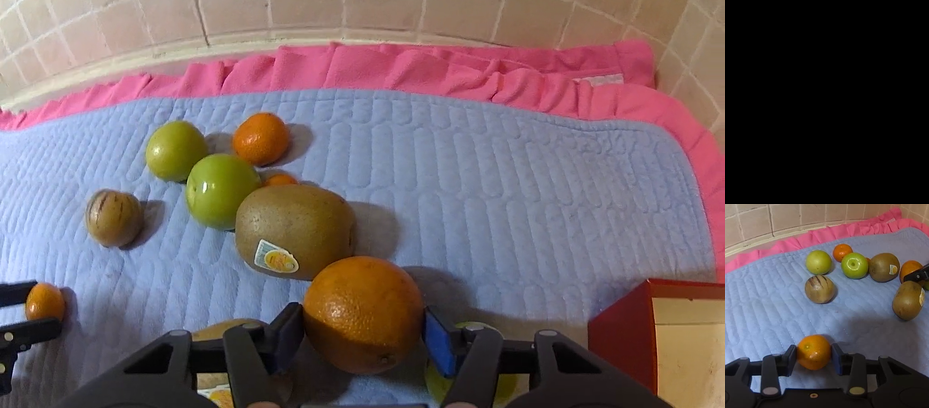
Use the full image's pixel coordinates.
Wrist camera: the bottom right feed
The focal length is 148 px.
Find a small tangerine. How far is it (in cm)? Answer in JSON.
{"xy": [814, 355], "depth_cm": 13.8}
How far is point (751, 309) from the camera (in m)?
0.207
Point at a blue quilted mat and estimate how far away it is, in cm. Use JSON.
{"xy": [733, 312], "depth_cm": 20.0}
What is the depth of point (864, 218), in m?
0.407
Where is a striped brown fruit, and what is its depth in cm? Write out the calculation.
Pixel: (819, 289)
Opposite edges: (808, 279), (831, 299)
Size in the image = √((831 - 808)² + (299 - 279)²) = 30 px
Physical size ≈ 4.3 cm
Distance from the camera = focal length × physical size / size in the image = 148 × 4.3 / 30 = 21.2 cm
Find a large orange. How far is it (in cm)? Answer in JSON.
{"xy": [910, 267], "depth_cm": 22.2}
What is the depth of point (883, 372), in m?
0.073
